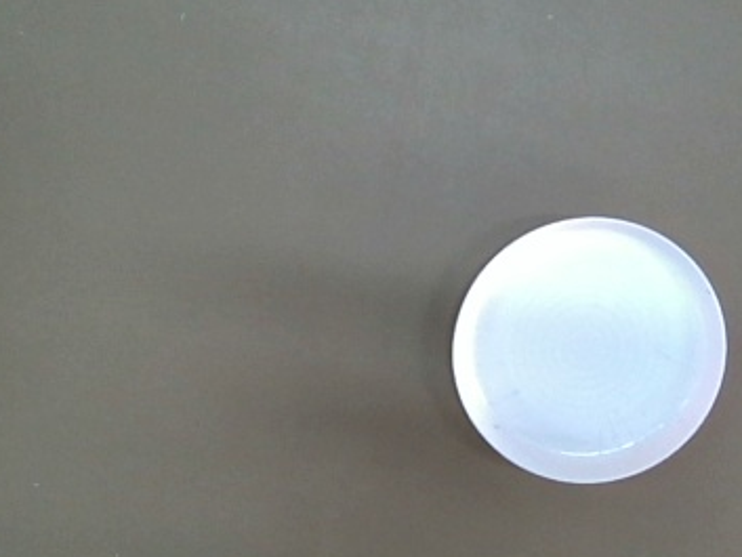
Does the width of the white plate exceed 9.5 cm? (Y/N)
Answer: Y
